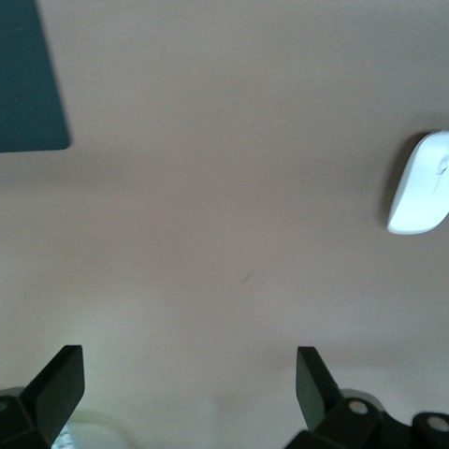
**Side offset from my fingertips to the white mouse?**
8.6 in right

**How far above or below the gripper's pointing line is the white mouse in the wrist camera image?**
3.6 in up

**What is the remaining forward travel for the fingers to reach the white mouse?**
7.4 in

